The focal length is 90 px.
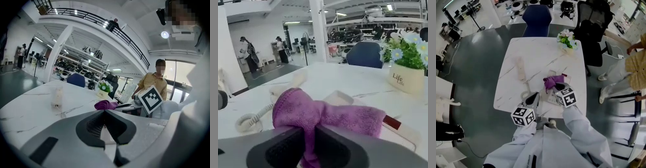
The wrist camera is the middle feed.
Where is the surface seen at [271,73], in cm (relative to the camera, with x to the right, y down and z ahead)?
(-185.8, -38.3, 308.9)

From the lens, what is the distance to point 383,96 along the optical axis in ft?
0.88

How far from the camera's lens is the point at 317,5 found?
166.9cm

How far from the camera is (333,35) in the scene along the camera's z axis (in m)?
2.00

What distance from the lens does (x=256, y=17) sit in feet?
10.39

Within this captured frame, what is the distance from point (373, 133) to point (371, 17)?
5.863 ft

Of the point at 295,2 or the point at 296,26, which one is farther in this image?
the point at 296,26

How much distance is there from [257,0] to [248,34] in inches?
63.49

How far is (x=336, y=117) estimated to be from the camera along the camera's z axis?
10.6cm

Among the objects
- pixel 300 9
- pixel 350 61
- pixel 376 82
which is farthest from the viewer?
pixel 300 9

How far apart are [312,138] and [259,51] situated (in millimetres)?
5171

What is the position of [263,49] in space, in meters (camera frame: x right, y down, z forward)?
(-2.987, -1.709, 4.009)

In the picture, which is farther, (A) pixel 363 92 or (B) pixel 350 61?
(B) pixel 350 61

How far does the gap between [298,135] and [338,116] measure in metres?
0.05

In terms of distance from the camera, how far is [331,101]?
17.8 cm

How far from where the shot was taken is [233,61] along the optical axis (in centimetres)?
155.3

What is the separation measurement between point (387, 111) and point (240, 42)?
5.15 m

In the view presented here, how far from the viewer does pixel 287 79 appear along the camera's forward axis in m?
0.47

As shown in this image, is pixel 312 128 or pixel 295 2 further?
pixel 295 2

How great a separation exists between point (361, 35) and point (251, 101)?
6.615ft

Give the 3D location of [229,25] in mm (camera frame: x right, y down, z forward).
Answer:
(-3900, -2467, 2371)

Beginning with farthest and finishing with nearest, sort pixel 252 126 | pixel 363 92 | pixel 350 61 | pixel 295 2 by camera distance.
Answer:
pixel 295 2 > pixel 350 61 > pixel 363 92 > pixel 252 126

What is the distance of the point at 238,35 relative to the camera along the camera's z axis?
2.89 m
